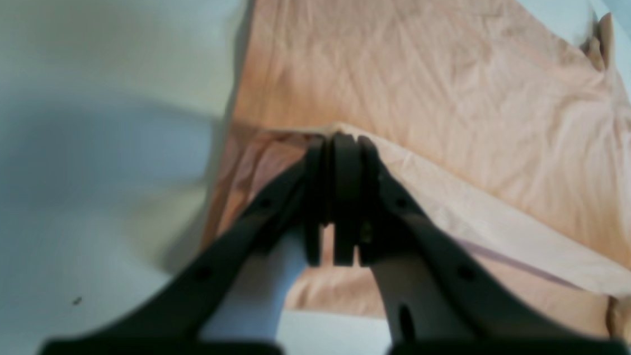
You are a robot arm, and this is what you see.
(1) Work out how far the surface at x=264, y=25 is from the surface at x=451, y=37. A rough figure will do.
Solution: 174 mm
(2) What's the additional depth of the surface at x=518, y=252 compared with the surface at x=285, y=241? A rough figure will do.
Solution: 179 mm
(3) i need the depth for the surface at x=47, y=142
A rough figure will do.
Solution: 137 mm
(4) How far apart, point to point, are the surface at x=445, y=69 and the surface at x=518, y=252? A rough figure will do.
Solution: 180 mm
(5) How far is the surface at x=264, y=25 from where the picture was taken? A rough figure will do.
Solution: 187 mm
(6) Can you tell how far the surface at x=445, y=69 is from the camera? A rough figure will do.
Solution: 255 mm
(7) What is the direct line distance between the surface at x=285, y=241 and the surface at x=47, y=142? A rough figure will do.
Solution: 122 mm
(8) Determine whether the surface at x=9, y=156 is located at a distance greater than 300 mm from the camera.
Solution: No
